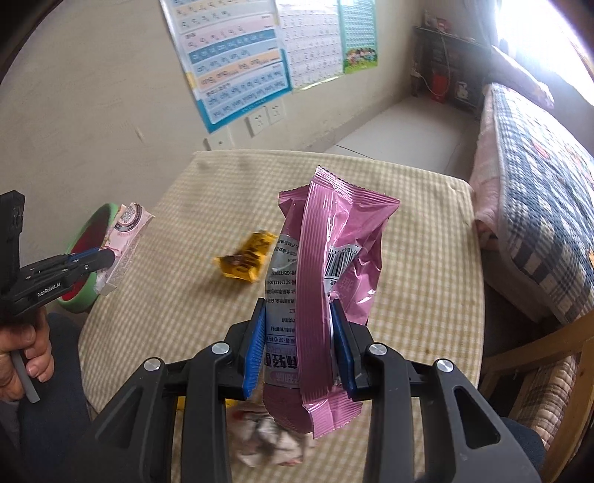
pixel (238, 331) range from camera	9.0 cm.
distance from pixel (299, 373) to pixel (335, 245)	6.9 cm.
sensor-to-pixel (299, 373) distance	9.1 cm.
